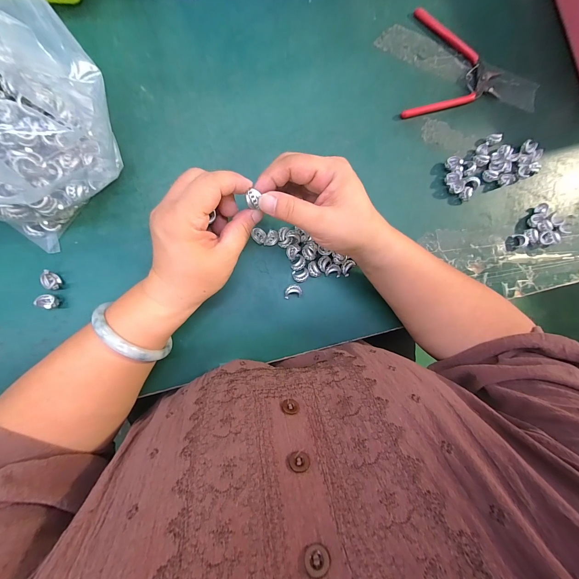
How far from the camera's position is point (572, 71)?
14.20 inches

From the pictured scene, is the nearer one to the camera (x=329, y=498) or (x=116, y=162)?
(x=329, y=498)

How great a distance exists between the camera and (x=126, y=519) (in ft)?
0.476

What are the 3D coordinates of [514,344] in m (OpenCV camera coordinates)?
(0.205, 0.050, 0.240)

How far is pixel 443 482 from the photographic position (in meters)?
0.152

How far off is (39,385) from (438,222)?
0.423 m

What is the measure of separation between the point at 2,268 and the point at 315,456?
1.088ft

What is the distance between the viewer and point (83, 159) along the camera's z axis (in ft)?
0.780

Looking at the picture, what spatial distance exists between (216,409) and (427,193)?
33.3cm

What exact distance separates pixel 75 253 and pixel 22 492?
200 mm

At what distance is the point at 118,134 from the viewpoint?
28.4cm

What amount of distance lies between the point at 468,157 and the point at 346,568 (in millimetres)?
418

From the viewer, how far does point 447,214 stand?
33.1cm

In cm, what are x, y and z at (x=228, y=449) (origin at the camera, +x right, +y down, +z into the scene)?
(-3.9, 10.2, 16.9)

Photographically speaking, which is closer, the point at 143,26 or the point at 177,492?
the point at 177,492

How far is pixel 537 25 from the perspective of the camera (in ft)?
1.192

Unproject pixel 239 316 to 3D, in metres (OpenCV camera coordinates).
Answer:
(-0.055, 0.030, 0.290)

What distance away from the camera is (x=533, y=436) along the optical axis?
172 millimetres

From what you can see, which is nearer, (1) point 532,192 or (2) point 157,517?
(2) point 157,517

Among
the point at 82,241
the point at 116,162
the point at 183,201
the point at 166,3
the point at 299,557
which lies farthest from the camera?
the point at 166,3

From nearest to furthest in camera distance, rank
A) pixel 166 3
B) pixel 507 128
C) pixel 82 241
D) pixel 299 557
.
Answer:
1. pixel 299 557
2. pixel 82 241
3. pixel 166 3
4. pixel 507 128

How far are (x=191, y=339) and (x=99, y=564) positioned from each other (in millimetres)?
172

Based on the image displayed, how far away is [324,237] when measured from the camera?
21.6cm
